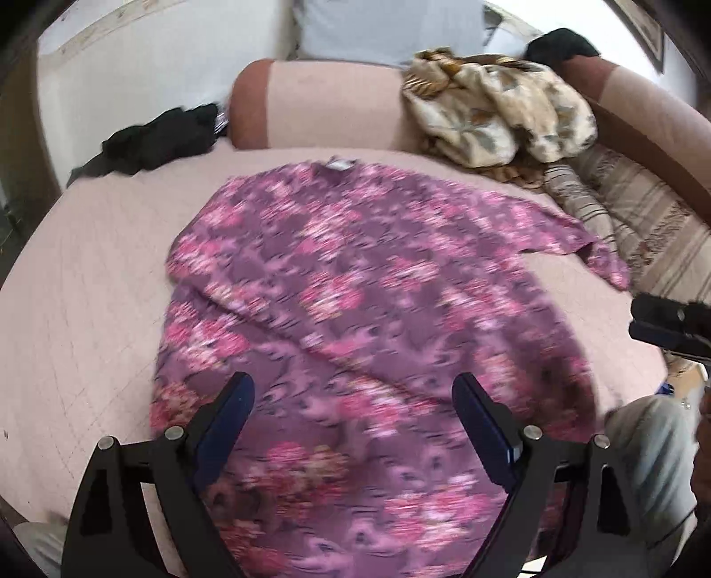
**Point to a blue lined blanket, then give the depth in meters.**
I can't spot any blue lined blanket.

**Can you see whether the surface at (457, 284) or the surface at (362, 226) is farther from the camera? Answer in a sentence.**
As for the surface at (457, 284) and the surface at (362, 226), the farther away is the surface at (362, 226).

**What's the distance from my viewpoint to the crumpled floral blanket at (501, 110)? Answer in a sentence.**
The crumpled floral blanket at (501, 110) is at a depth of 0.410 meters.

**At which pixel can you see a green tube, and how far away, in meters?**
I can't tell, because I don't see any green tube.

